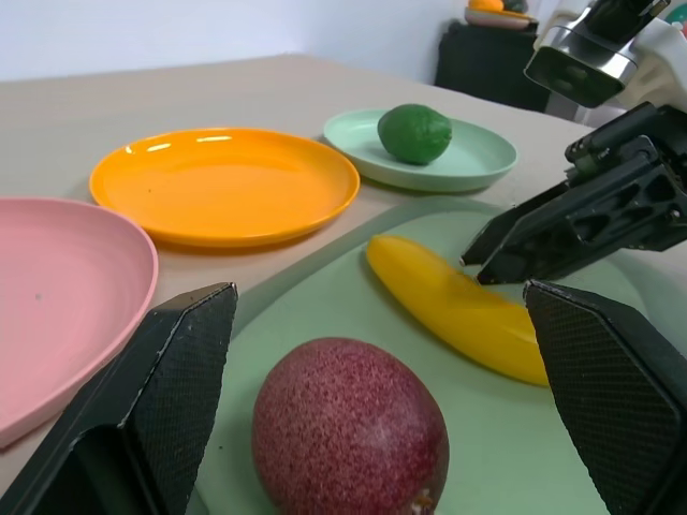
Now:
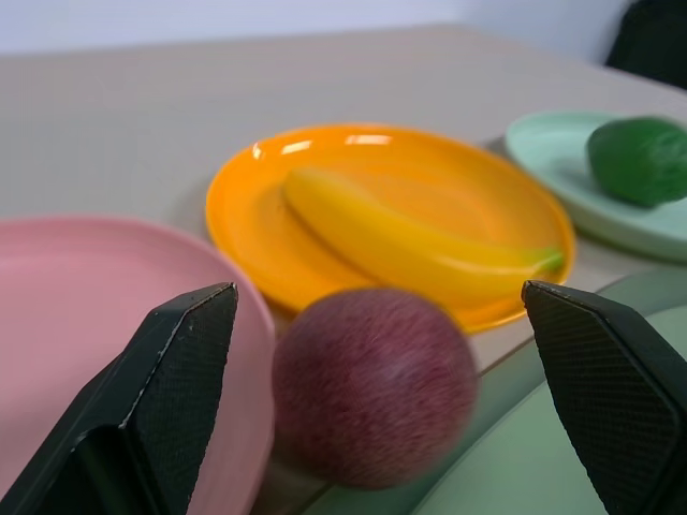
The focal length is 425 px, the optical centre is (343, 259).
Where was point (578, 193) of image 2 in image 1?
[376, 160]
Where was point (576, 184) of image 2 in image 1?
[377, 155]
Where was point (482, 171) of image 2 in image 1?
[306, 150]
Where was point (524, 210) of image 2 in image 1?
[333, 171]
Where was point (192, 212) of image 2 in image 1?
[76, 197]
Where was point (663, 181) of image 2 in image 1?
[424, 144]
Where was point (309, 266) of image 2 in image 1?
[175, 217]
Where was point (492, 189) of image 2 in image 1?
[313, 161]
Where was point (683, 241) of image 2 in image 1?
[434, 178]
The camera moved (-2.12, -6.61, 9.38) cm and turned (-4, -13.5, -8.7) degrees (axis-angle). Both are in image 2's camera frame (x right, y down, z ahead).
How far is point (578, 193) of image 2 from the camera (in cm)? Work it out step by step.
Match in image 1: (376, 160)
Lens distortion: small
Without the rotation = (376, 160) rotated by (4, 13.5, 8.7) degrees = (500, 137)
Disparity in x = 500 − 578 = -78 px
Pixels from centre = 500 − 343 = 157 px
Depth = (focal length × move right − pixels from centre × move ahead) ÷ disparity = (425 × (-2.12) − 157 × 9.38) ÷ (-78) = (-901 − 1472.66) ÷ (-78) = -2373.66 ÷ (-78) = 30.4 cm
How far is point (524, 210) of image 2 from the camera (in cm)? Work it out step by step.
Match in image 1: (333, 171)
Lens distortion: small
Without the rotation = (333, 171) rotated by (4, 13.5, 8.7) degrees = (451, 144)
Disparity in x = 451 − 524 = -73 px
Pixels from centre = 451 − 343 = 108 px
Depth = (focal length × move right − pixels from centre × move ahead) ÷ disparity = (425 × (-2.12) − 108 × 9.38) ÷ (-73) = (-901 − 1013.04) ÷ (-73) = -1914.04 ÷ (-73) = 26.2 cm
